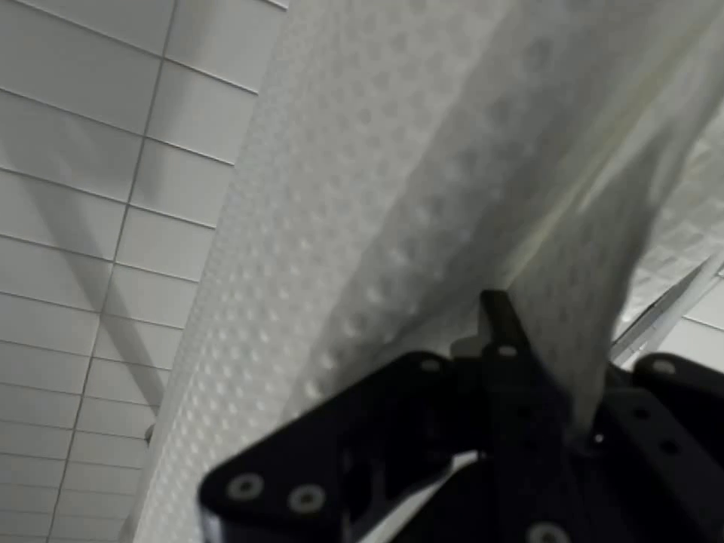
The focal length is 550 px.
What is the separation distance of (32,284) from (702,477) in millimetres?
574

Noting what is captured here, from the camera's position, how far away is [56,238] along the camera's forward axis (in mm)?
504

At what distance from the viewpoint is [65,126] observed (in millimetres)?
442

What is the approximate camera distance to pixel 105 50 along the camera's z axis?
40.9cm

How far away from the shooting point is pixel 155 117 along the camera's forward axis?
1.444 feet

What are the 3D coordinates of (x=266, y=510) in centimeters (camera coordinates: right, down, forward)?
(-1.4, 3.6, 8.4)

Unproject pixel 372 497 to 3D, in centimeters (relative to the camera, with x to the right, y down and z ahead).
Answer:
(0.2, 4.3, 10.5)

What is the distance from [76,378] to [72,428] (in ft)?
0.299

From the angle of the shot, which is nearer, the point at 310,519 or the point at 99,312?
the point at 310,519

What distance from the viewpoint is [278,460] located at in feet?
0.305

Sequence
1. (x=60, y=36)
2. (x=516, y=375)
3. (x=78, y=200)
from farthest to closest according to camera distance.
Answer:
1. (x=78, y=200)
2. (x=60, y=36)
3. (x=516, y=375)

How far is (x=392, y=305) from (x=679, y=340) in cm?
62.9

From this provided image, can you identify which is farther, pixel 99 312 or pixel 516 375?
pixel 99 312

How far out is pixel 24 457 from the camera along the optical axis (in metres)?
0.691

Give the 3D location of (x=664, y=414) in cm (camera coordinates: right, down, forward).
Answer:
(5.4, 2.5, 9.4)

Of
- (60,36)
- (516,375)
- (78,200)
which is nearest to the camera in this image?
(516,375)

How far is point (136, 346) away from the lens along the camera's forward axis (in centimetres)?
59.3

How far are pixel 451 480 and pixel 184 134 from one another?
0.415 metres

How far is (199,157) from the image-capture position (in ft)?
1.516

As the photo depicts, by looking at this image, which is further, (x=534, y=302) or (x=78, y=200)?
(x=78, y=200)

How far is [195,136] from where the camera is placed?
45.0 centimetres

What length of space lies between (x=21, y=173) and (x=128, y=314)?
0.161 metres

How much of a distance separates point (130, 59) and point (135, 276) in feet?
0.665
